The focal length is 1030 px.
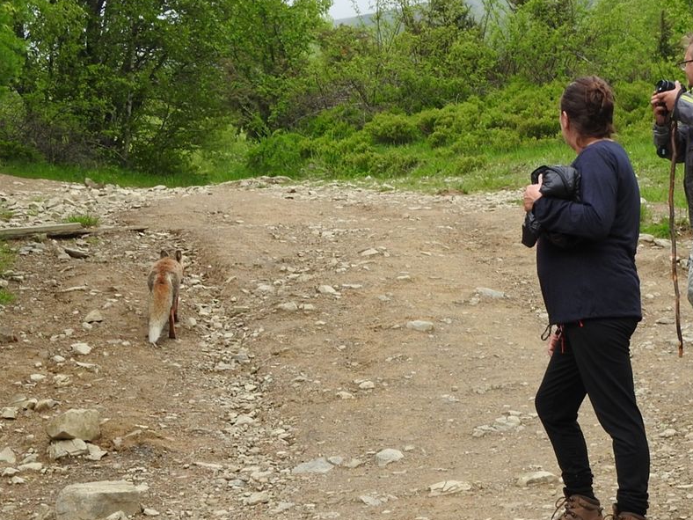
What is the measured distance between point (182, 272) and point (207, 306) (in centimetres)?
48

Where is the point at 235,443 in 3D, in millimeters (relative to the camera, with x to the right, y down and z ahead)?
(-804, 1326, 7531)

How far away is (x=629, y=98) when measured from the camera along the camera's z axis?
23073 mm

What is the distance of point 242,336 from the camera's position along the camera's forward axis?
32.6ft

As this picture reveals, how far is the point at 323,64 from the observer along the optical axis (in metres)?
28.3

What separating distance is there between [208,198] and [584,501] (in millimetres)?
12307

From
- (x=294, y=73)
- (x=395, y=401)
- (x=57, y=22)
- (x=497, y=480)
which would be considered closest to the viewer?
(x=497, y=480)

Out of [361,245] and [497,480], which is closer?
[497,480]

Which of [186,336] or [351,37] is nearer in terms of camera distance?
[186,336]

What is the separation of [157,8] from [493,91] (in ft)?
31.9

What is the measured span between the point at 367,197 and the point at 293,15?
14.5 metres

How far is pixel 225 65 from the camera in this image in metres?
29.4

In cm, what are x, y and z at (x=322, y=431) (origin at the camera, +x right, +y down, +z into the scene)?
(-17, 125, 752)

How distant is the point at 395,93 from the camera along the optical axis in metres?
26.4

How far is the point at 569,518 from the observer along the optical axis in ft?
15.9

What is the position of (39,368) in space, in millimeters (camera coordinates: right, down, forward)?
(-2633, 927, 8998)

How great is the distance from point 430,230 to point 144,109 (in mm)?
17475

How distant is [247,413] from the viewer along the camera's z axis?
8.13 m

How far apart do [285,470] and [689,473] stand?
262 centimetres

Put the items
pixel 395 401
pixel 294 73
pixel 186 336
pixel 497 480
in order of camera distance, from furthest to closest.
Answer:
pixel 294 73 → pixel 186 336 → pixel 395 401 → pixel 497 480

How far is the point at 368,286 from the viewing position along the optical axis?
35.6 feet

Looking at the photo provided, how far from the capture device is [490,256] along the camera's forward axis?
12192mm

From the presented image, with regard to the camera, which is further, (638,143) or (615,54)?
(615,54)
